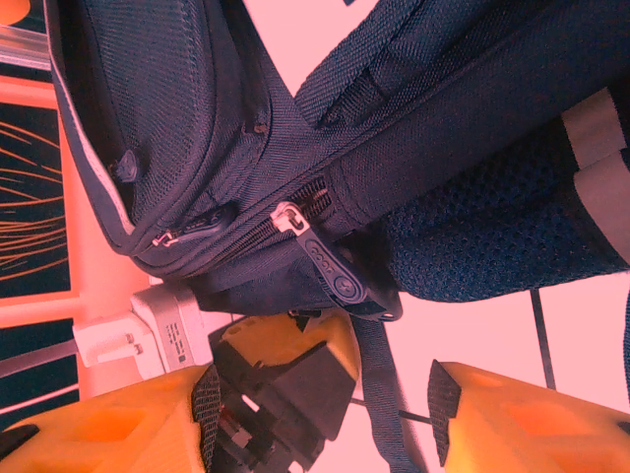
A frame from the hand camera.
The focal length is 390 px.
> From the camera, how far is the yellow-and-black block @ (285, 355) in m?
0.222
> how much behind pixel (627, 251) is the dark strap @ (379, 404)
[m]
0.143
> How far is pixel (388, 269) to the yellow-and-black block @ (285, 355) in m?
0.107
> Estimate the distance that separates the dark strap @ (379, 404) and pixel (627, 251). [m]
0.175
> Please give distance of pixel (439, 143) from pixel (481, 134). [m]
0.011
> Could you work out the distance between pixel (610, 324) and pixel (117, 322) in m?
0.206
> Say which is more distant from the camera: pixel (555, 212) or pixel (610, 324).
pixel (610, 324)
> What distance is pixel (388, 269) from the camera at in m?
0.142
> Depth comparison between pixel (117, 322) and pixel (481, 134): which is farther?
pixel (117, 322)
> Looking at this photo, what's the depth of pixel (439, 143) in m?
0.104
